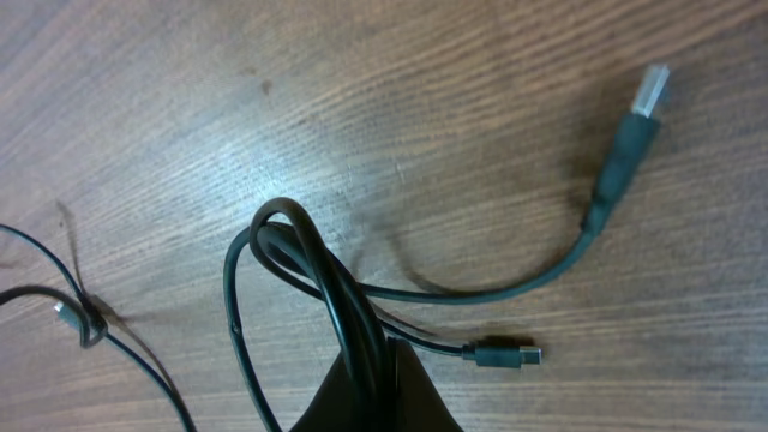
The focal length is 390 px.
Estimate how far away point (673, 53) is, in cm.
11.2
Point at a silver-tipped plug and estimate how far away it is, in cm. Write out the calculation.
Position in the image: (657, 72)
Edges: (641, 114), (661, 65)
Span in the image = sqrt((661 - 641)**2 + (114 - 65)**2) = 53 px
Physical span ~ 1.5 cm
Distance from the camera = focal length * physical span / span in the image = 390 * 1.5 / 53 = 11.0 cm
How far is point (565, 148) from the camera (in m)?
0.13
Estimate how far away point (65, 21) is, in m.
0.22
